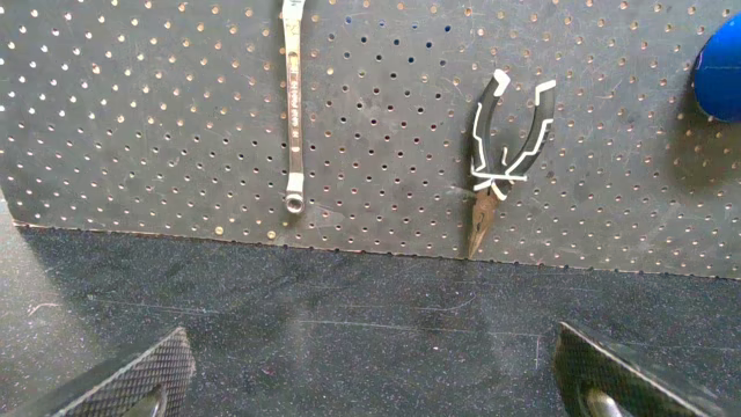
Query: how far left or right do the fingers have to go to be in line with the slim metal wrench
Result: left 6.9 centimetres
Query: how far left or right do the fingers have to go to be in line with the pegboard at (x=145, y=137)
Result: left 21.1 centimetres
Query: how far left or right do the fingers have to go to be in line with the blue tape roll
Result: right 25.8 centimetres
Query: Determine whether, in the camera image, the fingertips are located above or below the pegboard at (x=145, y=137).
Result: below
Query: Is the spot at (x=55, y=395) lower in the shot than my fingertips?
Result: yes
